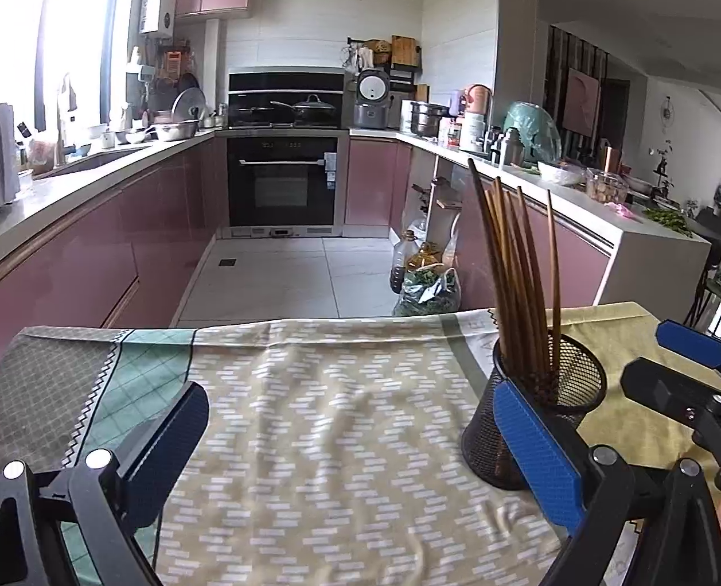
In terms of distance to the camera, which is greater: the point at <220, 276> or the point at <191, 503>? The point at <220, 276>.
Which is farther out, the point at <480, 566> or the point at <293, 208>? The point at <293, 208>.
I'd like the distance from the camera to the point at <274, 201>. 2.37 m.
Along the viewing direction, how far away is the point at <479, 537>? 0.19 m.
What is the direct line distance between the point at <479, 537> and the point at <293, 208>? 2.42 m.
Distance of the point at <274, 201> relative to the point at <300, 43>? 1.34 m.
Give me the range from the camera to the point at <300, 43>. 2.26 m.
